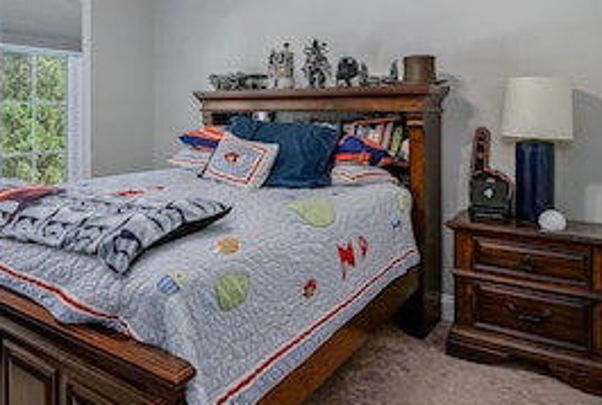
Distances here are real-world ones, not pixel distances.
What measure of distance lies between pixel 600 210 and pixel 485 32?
1071mm

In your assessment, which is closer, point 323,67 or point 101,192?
point 101,192

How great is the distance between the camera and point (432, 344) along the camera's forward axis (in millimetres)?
3174

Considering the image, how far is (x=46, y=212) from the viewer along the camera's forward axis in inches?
66.7

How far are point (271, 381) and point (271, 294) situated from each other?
24 centimetres

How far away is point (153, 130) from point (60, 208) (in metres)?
2.90

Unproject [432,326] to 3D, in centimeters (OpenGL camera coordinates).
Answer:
(66, -64, -338)

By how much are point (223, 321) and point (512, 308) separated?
5.94 ft

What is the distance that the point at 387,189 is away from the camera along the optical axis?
2.91 metres

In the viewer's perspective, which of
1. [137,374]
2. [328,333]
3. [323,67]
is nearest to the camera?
[137,374]

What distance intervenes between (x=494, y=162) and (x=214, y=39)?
2.16m

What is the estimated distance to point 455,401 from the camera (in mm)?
2626

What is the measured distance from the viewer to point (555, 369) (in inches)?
112

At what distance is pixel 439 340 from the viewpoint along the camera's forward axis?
3235 mm

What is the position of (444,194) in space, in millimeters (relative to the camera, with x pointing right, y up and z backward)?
(774, 91, -3433)

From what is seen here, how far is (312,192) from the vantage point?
9.01 feet

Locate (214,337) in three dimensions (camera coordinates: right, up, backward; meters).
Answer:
(-0.25, -0.34, -1.47)

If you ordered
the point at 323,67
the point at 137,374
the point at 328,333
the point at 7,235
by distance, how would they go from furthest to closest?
the point at 323,67 → the point at 328,333 → the point at 7,235 → the point at 137,374

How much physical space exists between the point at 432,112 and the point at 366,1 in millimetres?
893

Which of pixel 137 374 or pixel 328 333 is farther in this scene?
pixel 328 333

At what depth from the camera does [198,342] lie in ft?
4.59

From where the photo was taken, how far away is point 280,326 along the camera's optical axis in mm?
1763

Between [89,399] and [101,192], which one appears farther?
[101,192]
